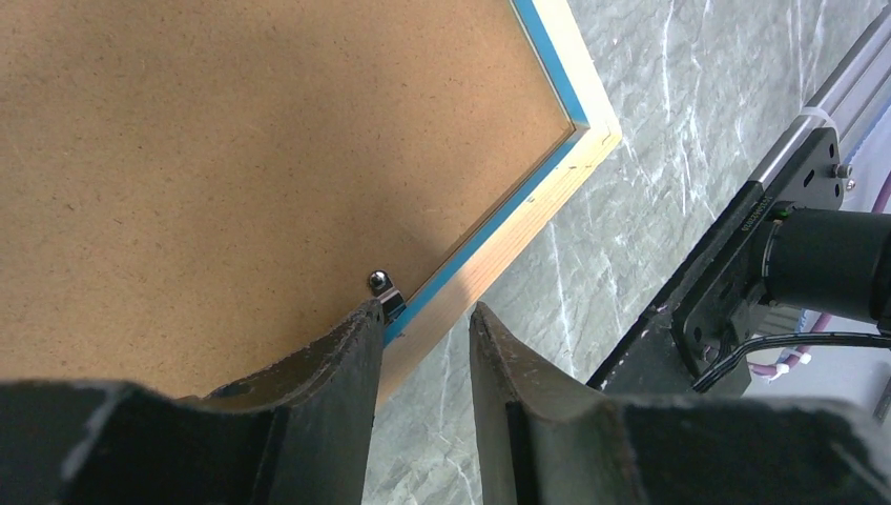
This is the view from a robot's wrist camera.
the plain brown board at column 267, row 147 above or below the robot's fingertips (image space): above
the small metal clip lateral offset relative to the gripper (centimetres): 1.6 left
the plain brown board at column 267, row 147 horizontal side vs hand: left
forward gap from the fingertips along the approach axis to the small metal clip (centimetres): 1.4
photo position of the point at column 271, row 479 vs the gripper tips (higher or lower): lower
